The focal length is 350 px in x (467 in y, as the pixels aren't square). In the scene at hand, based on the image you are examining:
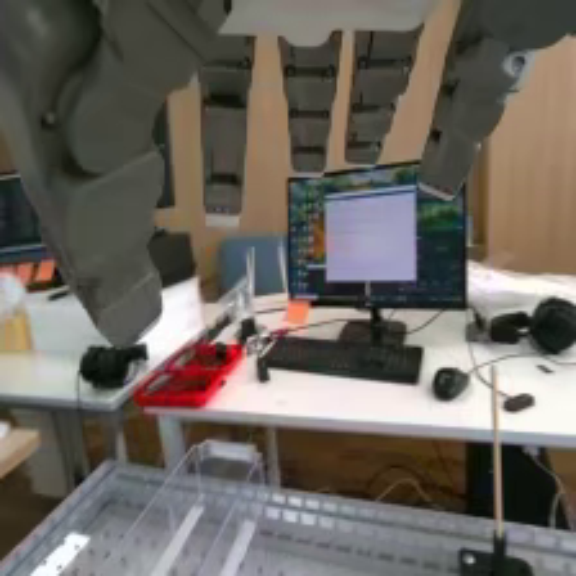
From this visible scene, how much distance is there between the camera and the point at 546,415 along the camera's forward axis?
27.17 inches

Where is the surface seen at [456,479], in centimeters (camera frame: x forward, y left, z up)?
(163.6, -77.0, -67.9)

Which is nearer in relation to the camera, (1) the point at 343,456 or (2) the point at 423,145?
(1) the point at 343,456

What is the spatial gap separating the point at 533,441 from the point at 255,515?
1.767 ft

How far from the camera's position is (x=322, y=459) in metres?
1.86

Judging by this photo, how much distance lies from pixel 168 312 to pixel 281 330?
0.45m

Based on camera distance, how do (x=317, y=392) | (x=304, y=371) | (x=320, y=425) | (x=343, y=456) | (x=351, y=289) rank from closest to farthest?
(x=320, y=425)
(x=317, y=392)
(x=304, y=371)
(x=351, y=289)
(x=343, y=456)

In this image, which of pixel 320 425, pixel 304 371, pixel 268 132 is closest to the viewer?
pixel 320 425

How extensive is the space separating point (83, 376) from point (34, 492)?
1259 millimetres

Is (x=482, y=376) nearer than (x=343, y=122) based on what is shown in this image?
Yes

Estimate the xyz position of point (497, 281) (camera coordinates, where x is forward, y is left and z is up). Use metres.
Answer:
(1.003, -0.590, 0.011)

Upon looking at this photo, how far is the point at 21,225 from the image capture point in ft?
5.57

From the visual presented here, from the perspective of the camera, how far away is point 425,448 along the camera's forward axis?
183.4 cm

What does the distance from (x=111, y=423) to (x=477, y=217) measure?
8.057ft

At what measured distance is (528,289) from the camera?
3.238 feet

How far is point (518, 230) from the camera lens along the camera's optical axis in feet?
7.42

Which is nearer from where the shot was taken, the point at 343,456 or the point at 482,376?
the point at 482,376

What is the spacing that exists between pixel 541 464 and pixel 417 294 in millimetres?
477

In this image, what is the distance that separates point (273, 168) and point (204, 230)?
78.0cm

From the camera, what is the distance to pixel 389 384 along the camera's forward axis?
85.7 cm

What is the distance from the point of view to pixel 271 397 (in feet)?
2.85

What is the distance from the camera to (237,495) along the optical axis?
0.45 m

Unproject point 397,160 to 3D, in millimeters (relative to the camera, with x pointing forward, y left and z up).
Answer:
(2641, -793, 714)
